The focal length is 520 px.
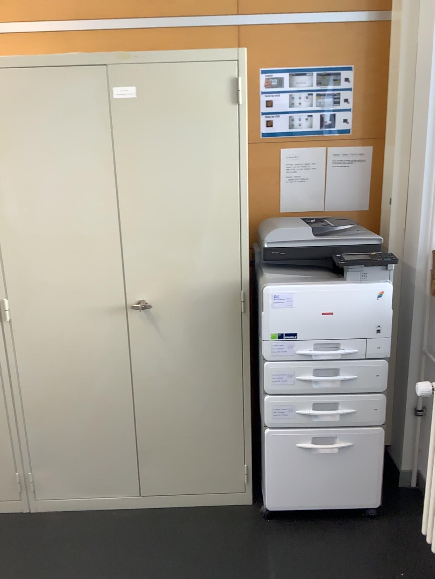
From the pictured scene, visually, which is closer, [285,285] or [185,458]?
[285,285]

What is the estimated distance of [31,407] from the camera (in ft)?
7.26

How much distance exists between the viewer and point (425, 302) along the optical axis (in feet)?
7.19

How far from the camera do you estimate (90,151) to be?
1.92 m

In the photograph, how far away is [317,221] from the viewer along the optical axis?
7.40 ft

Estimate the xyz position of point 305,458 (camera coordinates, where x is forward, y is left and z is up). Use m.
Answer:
(2.14, -0.36, -0.69)

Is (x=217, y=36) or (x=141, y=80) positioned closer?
(x=141, y=80)

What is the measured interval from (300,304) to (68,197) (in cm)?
97

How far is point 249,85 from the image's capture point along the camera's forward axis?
2.35 m

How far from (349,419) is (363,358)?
269 mm

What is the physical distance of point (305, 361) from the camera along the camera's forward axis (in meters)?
2.03

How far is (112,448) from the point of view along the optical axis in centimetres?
227

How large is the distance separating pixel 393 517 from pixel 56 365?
5.19 feet

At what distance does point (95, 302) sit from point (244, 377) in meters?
0.81

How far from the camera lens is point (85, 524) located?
2253 millimetres

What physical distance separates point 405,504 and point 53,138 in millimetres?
2142

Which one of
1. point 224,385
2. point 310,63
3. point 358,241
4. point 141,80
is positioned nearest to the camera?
point 141,80

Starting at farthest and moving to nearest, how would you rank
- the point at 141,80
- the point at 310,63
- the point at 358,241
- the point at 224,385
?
the point at 310,63 → the point at 224,385 → the point at 358,241 → the point at 141,80

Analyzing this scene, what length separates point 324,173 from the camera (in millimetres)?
2456

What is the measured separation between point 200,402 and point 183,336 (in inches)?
11.9

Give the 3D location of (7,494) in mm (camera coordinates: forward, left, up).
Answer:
(2327, 938, -919)

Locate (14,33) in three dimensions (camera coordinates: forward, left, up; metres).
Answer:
(2.28, 0.90, 1.13)
